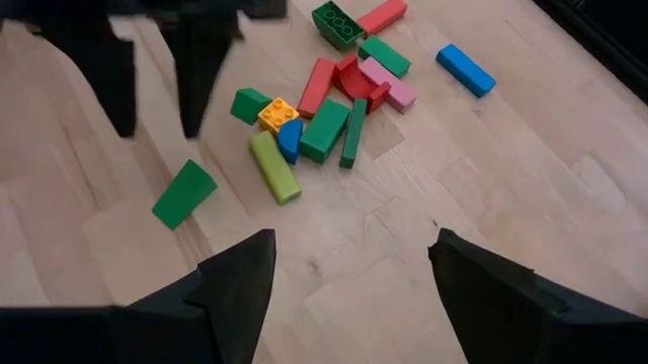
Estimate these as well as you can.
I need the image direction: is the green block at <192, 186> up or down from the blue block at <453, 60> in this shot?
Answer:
down
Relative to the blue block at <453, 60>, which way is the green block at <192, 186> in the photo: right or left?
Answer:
left
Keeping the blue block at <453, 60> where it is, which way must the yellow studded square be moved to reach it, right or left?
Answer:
right
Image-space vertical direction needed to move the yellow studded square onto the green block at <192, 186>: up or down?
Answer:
down
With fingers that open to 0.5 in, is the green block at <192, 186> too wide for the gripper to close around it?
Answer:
yep
